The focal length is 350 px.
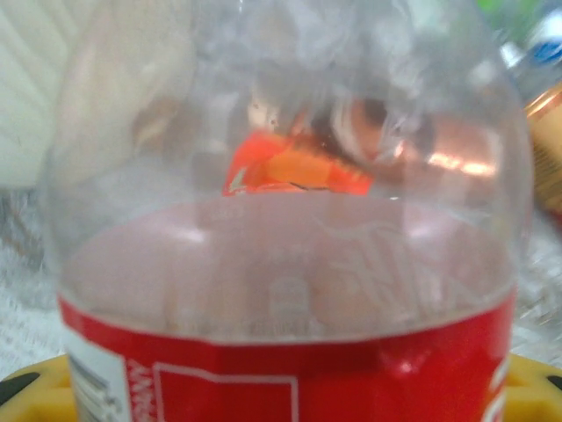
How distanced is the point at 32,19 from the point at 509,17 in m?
0.289

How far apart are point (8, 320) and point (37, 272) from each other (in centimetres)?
3.2

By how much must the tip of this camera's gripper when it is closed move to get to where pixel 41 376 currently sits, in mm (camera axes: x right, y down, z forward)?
(-46, -5, -31)

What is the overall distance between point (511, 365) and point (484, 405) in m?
0.016

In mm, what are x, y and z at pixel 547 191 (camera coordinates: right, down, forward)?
(182, -14, 236)

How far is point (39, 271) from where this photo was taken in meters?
0.224

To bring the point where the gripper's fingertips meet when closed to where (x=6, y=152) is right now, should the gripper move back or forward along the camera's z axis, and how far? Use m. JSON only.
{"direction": "forward", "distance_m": 0.092}

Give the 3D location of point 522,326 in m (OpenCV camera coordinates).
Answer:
(0.161, 0.078, 0.232)

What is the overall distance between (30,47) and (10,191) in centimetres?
14.6

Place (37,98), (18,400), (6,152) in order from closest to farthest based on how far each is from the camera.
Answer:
(18,400) < (37,98) < (6,152)

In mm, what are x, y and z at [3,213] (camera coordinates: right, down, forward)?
(-194, 1, 235)

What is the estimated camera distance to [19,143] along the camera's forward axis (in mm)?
180

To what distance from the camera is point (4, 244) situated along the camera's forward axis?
0.228 metres

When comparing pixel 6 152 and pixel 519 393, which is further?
pixel 6 152

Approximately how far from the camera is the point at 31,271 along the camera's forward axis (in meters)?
0.224

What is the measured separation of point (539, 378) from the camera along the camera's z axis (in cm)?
6.1

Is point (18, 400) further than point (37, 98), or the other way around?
point (37, 98)

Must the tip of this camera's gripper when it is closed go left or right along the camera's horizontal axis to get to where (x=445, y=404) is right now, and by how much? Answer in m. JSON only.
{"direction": "right", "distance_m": 0.025}

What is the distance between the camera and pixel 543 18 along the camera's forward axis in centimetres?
26.3

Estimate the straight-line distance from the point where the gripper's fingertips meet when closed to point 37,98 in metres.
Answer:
0.160

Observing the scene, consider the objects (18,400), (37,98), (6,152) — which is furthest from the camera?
(6,152)

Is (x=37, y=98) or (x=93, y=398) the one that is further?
(x=37, y=98)

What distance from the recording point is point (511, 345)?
227 mm

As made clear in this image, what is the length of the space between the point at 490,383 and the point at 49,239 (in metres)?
0.260

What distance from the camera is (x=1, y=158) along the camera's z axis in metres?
0.189

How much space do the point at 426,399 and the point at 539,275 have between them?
0.239m

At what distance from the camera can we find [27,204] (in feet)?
0.779
